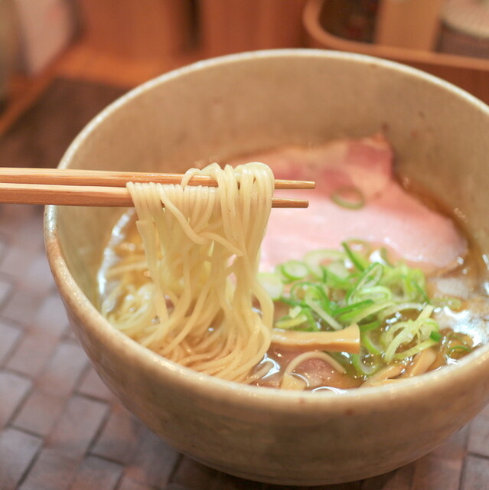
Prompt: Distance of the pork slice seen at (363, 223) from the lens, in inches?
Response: 12.9

